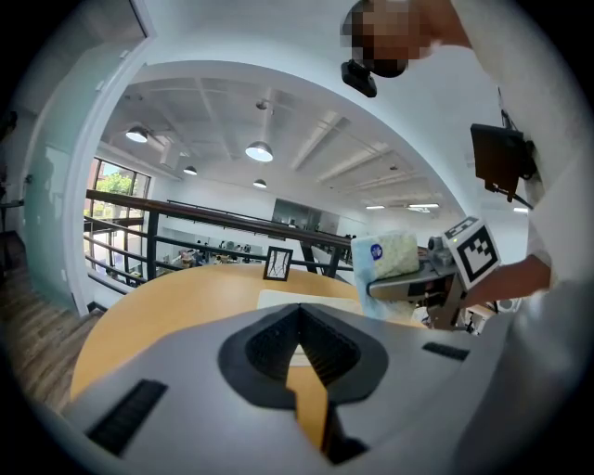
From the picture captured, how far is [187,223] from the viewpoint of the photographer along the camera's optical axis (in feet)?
14.695

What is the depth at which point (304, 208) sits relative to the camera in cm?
557.4

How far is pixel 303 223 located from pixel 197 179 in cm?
453.5

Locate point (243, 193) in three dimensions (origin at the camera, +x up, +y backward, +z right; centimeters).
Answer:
(165.5, -496.8, -200.9)

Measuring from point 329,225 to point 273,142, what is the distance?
12.706 ft

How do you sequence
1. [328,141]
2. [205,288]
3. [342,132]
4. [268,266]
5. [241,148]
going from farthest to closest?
[241,148] → [328,141] → [342,132] → [268,266] → [205,288]

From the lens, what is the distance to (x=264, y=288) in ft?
1.656

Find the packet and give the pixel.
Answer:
[391,256]

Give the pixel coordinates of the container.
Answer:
[298,300]

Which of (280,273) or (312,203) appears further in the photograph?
(312,203)

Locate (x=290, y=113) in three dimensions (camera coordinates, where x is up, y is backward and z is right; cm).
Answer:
(253.2, -231.4, -14.1)

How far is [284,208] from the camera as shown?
17.861 ft

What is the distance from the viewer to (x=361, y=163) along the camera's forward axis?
11.101 feet

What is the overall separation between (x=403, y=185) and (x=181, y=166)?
7.661 metres

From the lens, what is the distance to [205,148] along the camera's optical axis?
149.70 inches

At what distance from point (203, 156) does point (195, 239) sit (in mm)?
3306

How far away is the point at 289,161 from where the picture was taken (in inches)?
178.78

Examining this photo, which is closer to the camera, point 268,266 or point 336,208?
point 268,266

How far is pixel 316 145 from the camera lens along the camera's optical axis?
320.1 centimetres
